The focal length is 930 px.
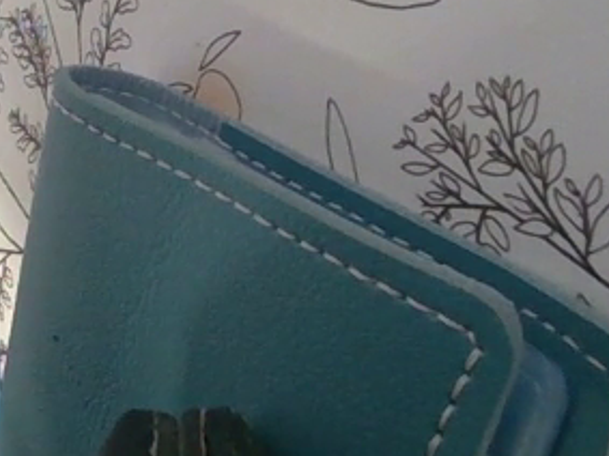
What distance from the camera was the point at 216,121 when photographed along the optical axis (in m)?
0.11

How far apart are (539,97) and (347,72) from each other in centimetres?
2.3

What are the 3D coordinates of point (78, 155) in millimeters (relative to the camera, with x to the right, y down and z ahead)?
(-28, -9, 110)

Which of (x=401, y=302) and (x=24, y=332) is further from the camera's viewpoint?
(x=24, y=332)

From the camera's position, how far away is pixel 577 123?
0.09 meters

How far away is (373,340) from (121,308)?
0.04 meters

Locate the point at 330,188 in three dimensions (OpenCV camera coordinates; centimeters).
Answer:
(0.2, -0.4, 10.0)

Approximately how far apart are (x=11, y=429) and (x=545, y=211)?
76 millimetres

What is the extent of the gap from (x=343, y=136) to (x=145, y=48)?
3.7cm

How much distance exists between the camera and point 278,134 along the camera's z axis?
110mm

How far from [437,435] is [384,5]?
0.04m

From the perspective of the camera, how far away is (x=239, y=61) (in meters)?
0.11

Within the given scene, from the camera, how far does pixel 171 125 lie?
0.11m

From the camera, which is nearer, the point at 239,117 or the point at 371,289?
the point at 371,289

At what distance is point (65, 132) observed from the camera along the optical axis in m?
0.11

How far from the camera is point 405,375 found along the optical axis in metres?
0.08

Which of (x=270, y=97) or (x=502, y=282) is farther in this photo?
(x=270, y=97)

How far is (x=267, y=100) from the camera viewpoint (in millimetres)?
110

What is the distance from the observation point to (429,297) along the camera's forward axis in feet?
0.27

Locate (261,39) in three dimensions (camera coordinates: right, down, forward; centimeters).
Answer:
(-0.5, -2.3, 11.0)
